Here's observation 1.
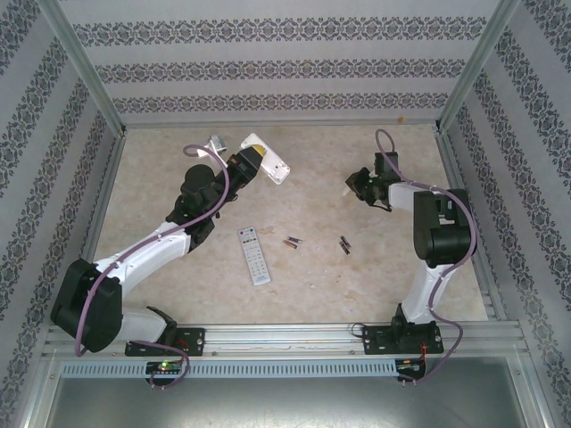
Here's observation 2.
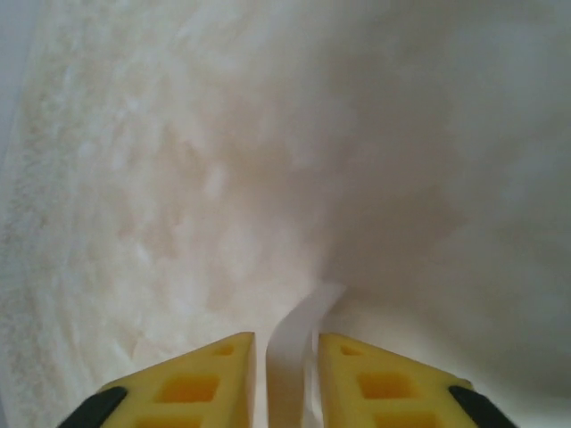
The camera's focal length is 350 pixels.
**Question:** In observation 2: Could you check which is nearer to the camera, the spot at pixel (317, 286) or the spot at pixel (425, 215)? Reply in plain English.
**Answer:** It's the spot at pixel (425, 215).

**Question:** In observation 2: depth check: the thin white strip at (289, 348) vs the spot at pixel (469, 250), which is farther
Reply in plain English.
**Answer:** The thin white strip at (289, 348) is the more distant one.

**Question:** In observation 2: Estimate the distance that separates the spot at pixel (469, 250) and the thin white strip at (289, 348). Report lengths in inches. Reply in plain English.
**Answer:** Roughly 2.4 inches in a straight line.

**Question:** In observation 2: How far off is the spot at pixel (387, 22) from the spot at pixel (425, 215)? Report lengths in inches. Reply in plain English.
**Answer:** About 2.1 inches, straight-line.

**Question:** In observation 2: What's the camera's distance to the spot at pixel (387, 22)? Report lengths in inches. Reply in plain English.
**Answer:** About 3.6 inches from the camera.

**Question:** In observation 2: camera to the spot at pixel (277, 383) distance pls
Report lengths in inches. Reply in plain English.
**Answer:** Somewhere near 4.2 inches.

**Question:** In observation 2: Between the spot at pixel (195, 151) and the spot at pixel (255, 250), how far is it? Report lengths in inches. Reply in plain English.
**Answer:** Around 2.1 inches, point to point.

